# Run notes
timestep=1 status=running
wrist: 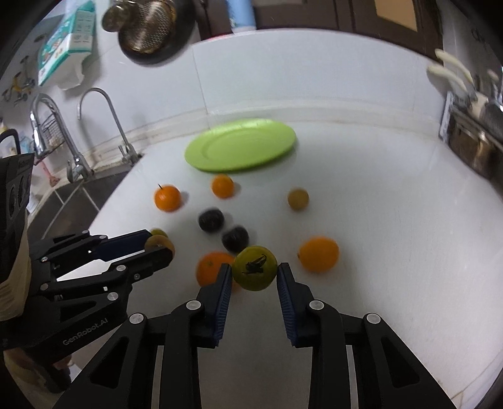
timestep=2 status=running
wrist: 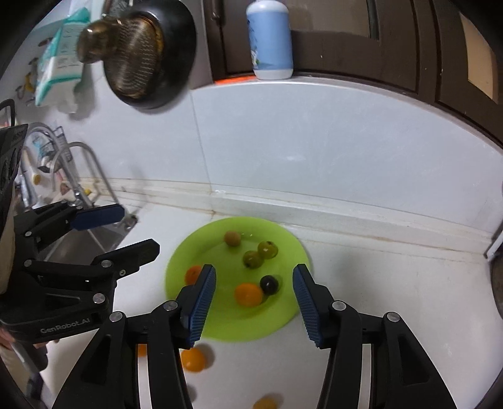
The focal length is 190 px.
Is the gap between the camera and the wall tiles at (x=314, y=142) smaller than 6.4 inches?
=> Nope.
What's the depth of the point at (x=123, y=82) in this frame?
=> ~8.3 inches.
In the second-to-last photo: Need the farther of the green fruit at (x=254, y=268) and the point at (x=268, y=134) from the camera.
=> The point at (x=268, y=134).
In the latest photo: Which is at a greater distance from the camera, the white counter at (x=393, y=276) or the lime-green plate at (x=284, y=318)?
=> The white counter.
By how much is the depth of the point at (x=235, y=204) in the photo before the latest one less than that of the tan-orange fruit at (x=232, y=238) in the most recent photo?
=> 2.3 inches.
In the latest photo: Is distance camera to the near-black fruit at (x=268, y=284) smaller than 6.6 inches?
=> Nope.
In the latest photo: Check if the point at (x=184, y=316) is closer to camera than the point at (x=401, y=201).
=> Yep.
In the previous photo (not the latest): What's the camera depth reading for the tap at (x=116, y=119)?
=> ~14.1 inches.
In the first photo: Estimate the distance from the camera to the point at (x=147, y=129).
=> ~18.7 inches.
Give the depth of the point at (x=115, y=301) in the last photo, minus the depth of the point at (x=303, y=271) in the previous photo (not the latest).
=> 2.9 inches.
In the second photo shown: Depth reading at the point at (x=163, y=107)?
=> ~11.0 inches.
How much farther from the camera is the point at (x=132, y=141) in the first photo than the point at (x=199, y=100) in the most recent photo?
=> 9.4 inches.
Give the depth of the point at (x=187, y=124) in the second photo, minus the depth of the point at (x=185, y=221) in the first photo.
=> 1.8 inches.
